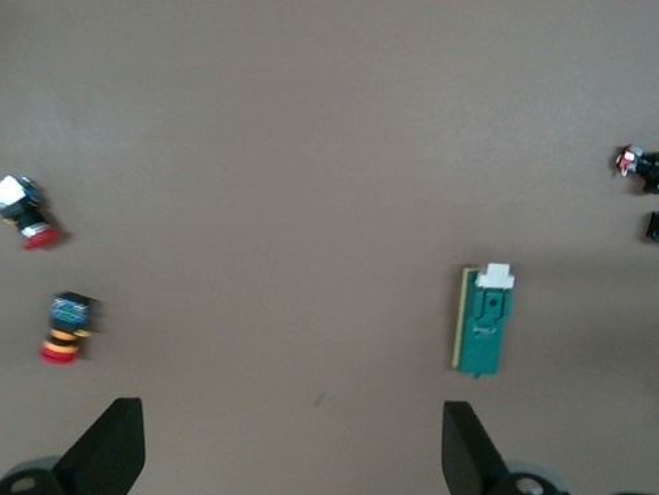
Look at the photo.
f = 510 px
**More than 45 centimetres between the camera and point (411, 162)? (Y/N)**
Y

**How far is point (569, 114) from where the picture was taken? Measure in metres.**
Approximately 0.591 metres

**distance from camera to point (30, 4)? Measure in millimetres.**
Approximately 542 millimetres

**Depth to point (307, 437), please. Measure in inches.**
Approximately 24.5 inches

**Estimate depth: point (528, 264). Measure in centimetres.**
Approximately 61.1 centimetres

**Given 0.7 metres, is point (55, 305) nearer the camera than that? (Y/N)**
Y

